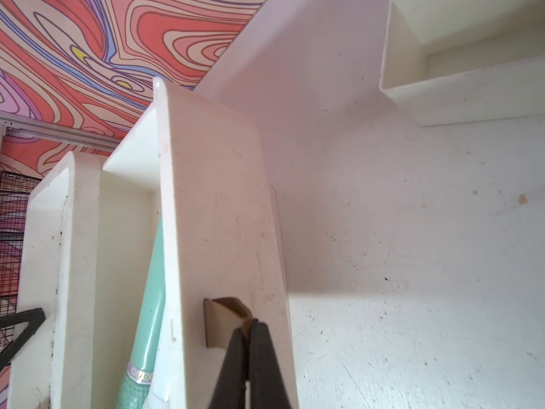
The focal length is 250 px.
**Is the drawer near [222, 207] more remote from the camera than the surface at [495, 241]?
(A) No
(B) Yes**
(A) No

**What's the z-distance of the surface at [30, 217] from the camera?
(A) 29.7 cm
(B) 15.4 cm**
(A) 29.7 cm

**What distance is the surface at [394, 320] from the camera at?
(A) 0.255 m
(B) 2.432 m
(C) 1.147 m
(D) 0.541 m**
(A) 0.255 m

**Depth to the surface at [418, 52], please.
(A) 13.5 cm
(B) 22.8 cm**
(B) 22.8 cm

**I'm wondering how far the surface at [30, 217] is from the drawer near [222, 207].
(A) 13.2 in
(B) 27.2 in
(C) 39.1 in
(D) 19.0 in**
(A) 13.2 in

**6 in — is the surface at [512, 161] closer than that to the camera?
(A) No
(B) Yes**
(A) No

